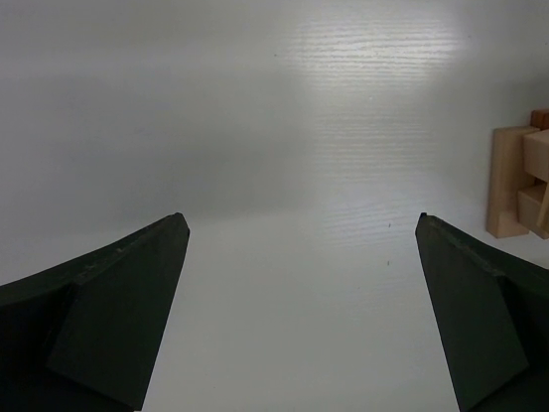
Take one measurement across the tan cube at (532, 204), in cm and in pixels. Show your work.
Real size ≈ 3.5 cm
Endpoints: (531, 188), (535, 233)
Apparent size = √((535 − 531)² + (233 − 188)²) = 45 px
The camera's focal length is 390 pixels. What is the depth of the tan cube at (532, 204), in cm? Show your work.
Depth = focal length × real size / apparent size = 390 × 3.5 / 45 = 30.3 cm
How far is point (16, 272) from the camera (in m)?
0.28
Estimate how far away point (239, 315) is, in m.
0.32
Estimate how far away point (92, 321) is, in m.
0.09
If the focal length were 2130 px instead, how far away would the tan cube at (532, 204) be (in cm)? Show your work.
Depth = focal length × real size / apparent size = 2130 × 3.5 / 45 = 165.7 cm
